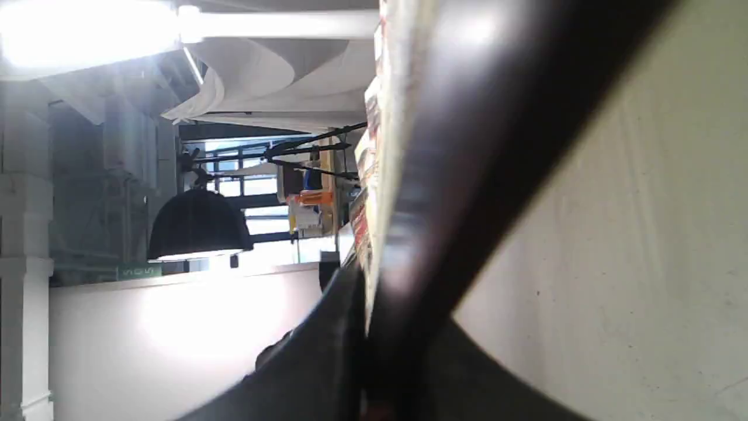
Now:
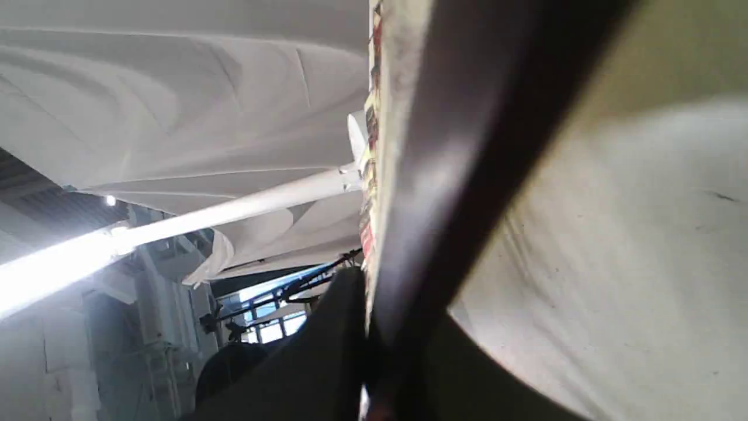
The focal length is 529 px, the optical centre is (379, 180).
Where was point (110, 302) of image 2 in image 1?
[77, 118]
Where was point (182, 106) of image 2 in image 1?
out of view
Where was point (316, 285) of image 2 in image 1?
[299, 152]
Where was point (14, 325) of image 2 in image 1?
out of view
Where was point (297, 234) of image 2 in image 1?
[292, 95]
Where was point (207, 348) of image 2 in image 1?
[165, 188]
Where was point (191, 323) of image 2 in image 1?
[154, 159]
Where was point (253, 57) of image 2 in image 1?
out of view
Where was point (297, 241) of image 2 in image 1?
[290, 103]
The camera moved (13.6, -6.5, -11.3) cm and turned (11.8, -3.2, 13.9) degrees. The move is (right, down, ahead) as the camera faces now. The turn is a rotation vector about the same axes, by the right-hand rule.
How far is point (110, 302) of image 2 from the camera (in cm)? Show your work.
Same point in image 1: (77, 118)
Lens distortion: small
Corrected for the turn = (77, 118) rotated by (-11.8, 3.2, -13.9) degrees = (119, 296)
Parallax in x = 119 - 110 = 9 px, too small to triangulate
Depth ≈ 508.9 cm
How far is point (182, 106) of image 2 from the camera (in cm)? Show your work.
Same point in image 1: out of view, so can't triangulate
Depth ≈ 175.9 cm
